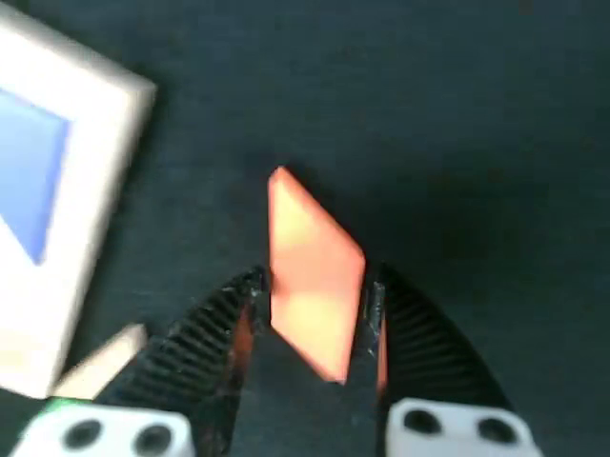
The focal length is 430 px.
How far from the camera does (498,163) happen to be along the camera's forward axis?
12.0 centimetres

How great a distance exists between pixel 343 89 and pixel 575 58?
0.184 feet

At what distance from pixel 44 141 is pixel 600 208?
155mm

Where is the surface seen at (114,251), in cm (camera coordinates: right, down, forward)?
(-6.1, 1.0, 14.2)

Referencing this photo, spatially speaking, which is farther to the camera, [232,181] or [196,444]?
[232,181]

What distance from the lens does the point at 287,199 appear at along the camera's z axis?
11.5 cm

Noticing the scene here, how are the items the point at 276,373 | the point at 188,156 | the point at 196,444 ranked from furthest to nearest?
the point at 276,373 → the point at 188,156 → the point at 196,444

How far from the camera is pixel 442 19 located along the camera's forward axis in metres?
0.10

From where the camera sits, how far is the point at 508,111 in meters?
0.11

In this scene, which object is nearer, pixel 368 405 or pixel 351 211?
pixel 351 211

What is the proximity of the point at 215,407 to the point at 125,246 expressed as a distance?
0.246 feet

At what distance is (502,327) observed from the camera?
0.500ft

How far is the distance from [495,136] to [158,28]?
0.09 m

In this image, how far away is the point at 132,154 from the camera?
0.404 feet

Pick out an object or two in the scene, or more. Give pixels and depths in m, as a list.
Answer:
- orange parallelogram (314, 275): 0.126 m

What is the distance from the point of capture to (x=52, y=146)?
4.42 inches

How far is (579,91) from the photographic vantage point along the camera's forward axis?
0.357ft

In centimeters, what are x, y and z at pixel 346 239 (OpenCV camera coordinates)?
(1.3, 0.5, 12.2)
